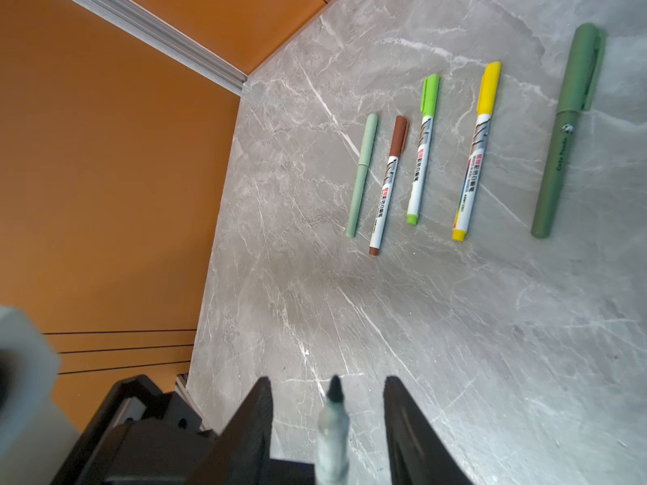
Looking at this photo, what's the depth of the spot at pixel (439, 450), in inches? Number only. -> 2.5
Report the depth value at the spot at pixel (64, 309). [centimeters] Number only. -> 54.9
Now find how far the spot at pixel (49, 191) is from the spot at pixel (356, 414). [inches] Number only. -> 25.9
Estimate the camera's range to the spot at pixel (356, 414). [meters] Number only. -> 0.278
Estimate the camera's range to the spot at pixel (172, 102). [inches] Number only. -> 25.0
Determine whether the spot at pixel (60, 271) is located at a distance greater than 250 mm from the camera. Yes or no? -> yes
